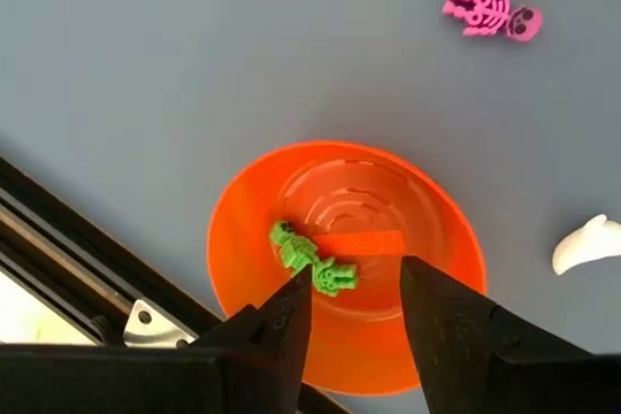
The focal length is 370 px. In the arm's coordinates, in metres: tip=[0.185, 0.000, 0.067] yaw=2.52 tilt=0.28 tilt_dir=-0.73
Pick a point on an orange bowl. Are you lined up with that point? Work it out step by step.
Orange bowl: pixel (446, 248)
Going straight down, the gripper lands at: (379, 201)
Offset right in the picture: about 0.033 m
Offset up in the picture: about -0.019 m
Picture right, in the arm's axes = (cos(yaw), sin(yaw)) = (cos(2.52), sin(2.52)) = (-0.813, 0.582)
Picture up, in the arm's axes = (-sin(yaw), cos(yaw)) = (-0.582, -0.813)
Move = offset right * picture right + offset up * picture up = 0.033 * (-0.813, 0.582) + (-0.019) * (-0.582, -0.813) = (-0.016, 0.035) m
Target = tip + move = (0.185, 0.000) + (-0.016, 0.035) = (0.169, 0.035) m
Length of the move = sqrt((-0.016)^2 + 0.035^2) = 0.038 m
Lined up (within 0.02 m)? 0.038 >= 0.02, so no
